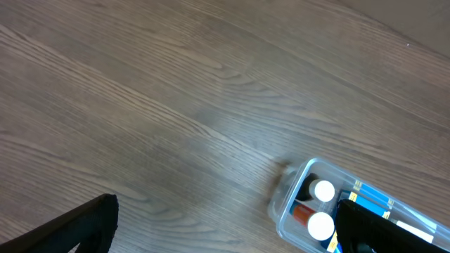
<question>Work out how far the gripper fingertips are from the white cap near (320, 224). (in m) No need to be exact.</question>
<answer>Estimated at 0.25 m.</answer>
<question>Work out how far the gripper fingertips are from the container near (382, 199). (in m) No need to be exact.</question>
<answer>Estimated at 0.37 m.</answer>
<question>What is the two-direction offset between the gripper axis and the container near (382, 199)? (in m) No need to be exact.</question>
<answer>Shift 0.25 m right and 0.19 m down.</answer>
